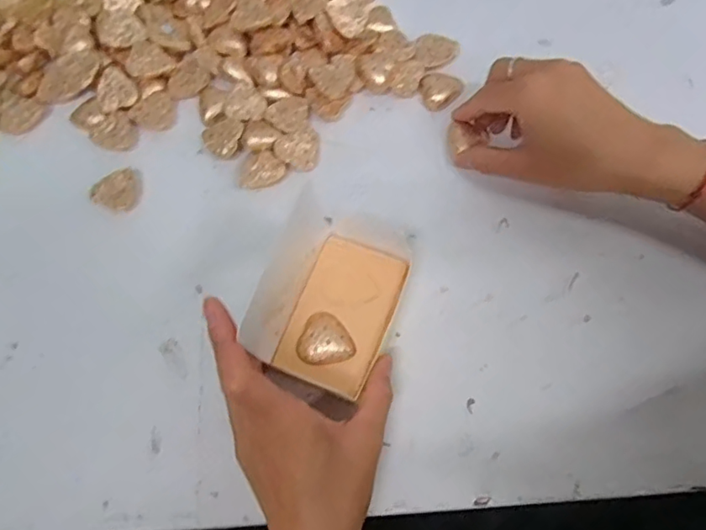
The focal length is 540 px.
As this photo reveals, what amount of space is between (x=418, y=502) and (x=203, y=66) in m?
0.361

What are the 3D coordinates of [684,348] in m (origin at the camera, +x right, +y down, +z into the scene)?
(0.218, 0.055, 0.355)

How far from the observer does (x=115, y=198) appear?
396mm

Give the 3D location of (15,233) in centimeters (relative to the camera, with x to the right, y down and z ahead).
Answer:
(-25.3, -2.4, 40.4)

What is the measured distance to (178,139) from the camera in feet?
1.391

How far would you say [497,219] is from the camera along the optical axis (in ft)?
1.272

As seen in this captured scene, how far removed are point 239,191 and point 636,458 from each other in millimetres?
320

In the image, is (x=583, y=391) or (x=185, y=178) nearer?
(x=583, y=391)

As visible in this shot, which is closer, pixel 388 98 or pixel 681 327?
pixel 681 327

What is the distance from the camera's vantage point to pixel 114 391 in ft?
1.183

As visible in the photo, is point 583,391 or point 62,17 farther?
point 62,17

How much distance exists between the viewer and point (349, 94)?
424 mm

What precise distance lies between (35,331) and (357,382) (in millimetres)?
235

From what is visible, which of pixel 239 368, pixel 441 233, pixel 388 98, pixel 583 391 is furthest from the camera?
pixel 388 98

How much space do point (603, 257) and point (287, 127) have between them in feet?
0.820

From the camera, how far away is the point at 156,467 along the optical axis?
1.110 feet

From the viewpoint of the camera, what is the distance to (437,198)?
0.396m

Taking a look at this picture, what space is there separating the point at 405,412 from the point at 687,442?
172 millimetres

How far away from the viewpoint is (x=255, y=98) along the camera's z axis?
1.391ft

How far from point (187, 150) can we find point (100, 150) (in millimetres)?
72

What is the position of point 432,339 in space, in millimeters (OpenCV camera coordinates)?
(53, 49, 359)

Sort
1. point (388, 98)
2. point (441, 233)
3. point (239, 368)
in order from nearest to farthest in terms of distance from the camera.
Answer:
point (239, 368) < point (441, 233) < point (388, 98)

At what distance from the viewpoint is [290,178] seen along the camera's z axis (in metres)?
0.399
